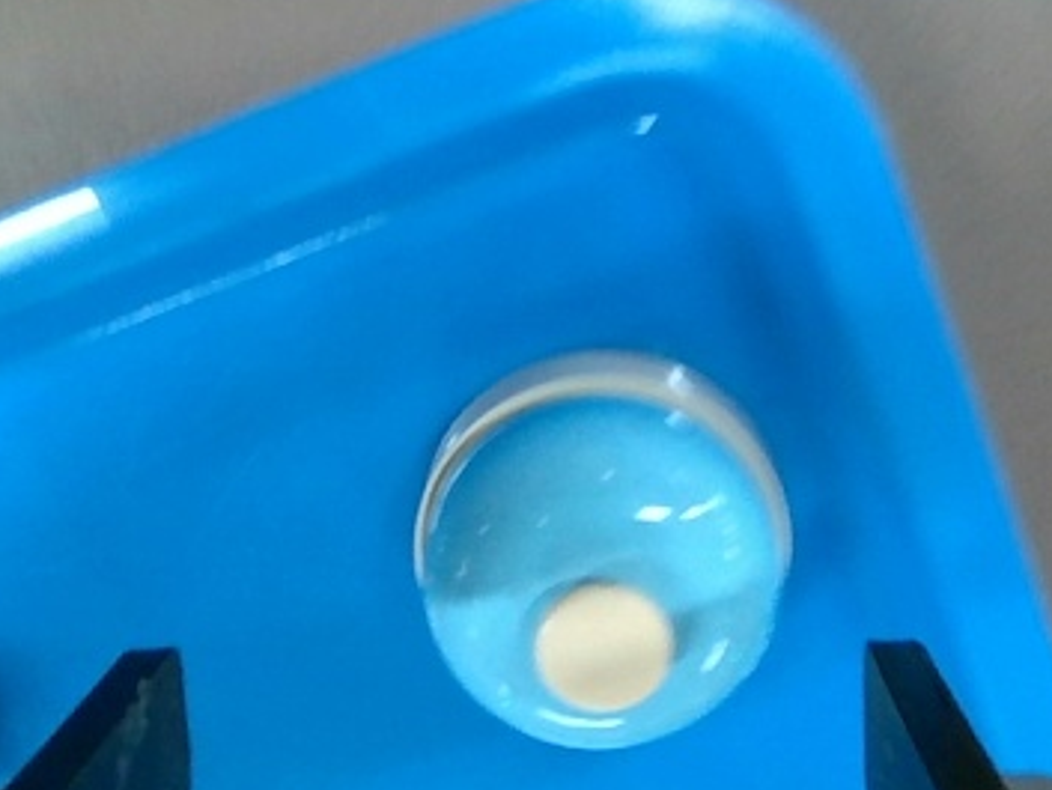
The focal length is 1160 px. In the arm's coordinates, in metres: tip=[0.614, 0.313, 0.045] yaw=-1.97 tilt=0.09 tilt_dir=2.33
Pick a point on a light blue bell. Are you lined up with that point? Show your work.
Light blue bell: at (603, 555)
Where the gripper would land: (527, 644)
Gap right in the image ≈ 0.011 m
Gap up in the image ≈ 0.011 m
Image right, in the arm's axes = (cos(yaw), sin(yaw)) = (cos(-1.97), sin(-1.97)) = (-0.389, -0.921)
Image up, in the arm's axes = (-sin(yaw), cos(yaw)) = (0.921, -0.389)
Move = gap right * image right + gap up * image up = 0.011 * (-0.389, -0.921) + 0.011 * (0.921, -0.389) = (0.006, -0.014) m
New position = tip + move = (0.614, 0.313) + (0.006, -0.014) = (0.620, 0.299) m
Length of the move = sqrt(0.006^2 + (-0.014)^2) = 0.015 m
Lined up (within 0.02 m)? 0.015 < 0.02, so yes
